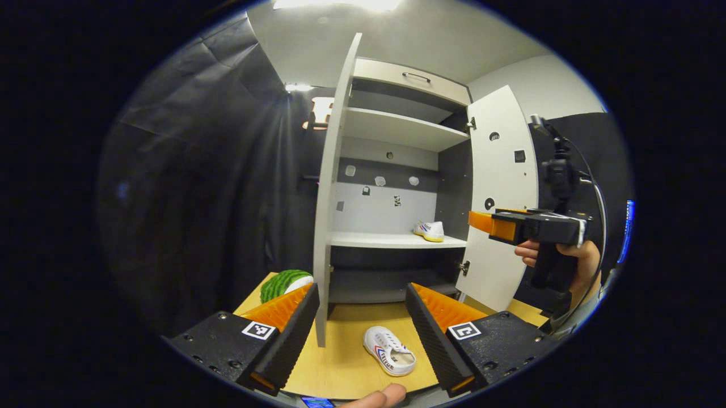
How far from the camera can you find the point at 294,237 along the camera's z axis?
1.043 m

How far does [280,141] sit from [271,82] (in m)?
0.448

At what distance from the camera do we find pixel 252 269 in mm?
881

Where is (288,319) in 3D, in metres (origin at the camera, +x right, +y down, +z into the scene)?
(-0.047, 0.081, 0.087)

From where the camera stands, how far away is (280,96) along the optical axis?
0.901 meters

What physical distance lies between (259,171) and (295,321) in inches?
41.58

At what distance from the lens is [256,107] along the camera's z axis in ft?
2.193

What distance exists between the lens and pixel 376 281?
1.913 feet

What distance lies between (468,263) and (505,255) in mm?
162

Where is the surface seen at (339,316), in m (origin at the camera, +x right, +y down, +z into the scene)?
(-0.074, 0.413, 0.497)

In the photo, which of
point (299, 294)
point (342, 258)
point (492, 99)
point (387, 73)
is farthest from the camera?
point (342, 258)

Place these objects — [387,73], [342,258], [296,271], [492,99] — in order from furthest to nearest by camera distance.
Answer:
[342,258], [296,271], [387,73], [492,99]

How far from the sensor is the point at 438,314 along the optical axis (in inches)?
3.62

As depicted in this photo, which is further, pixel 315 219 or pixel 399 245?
pixel 315 219

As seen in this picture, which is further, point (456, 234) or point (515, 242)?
point (456, 234)

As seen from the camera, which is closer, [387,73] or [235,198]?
[387,73]

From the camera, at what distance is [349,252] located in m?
0.745

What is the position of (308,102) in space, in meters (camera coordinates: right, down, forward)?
(-0.361, -0.806, 1.009)

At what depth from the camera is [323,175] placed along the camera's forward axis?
0.214 meters

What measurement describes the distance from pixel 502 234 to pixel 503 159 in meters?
0.380

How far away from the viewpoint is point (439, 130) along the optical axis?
551 mm

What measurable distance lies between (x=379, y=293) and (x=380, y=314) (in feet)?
0.437

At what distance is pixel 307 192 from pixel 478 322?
1068mm
